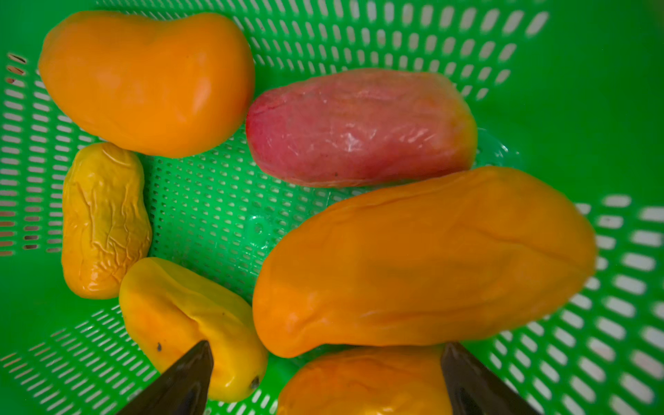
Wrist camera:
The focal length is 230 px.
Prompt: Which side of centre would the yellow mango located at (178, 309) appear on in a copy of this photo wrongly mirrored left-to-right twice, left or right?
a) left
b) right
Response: a

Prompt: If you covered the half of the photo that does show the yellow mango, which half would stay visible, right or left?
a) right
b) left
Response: a

